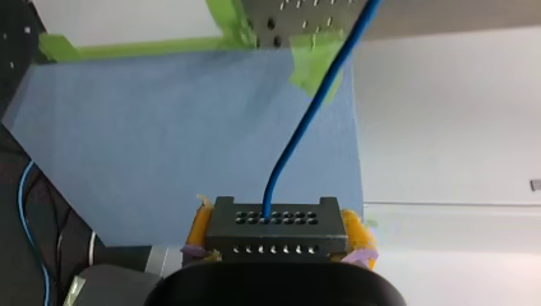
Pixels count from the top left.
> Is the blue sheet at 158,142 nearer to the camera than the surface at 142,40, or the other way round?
the surface at 142,40
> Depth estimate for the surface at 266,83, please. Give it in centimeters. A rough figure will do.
approx. 63 cm
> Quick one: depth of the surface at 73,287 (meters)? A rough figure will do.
approx. 0.87 m
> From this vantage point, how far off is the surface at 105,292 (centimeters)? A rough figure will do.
approx. 89 cm
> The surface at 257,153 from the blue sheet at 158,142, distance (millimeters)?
approx. 189 mm
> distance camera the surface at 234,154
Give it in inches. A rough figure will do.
approx. 29 in
